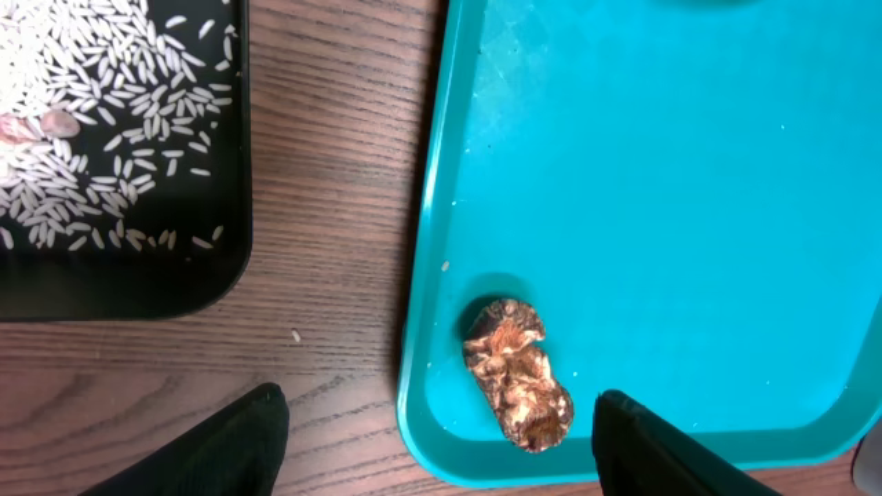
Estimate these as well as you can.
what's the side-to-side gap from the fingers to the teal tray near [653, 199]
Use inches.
3.9 in right.
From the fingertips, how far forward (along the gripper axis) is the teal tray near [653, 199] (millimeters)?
126 mm.
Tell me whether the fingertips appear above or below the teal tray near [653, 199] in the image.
Below.
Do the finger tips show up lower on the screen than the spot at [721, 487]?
No.
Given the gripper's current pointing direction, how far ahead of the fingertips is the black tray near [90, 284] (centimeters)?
5.3 cm.
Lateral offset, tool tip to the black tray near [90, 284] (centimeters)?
11.3 cm left.
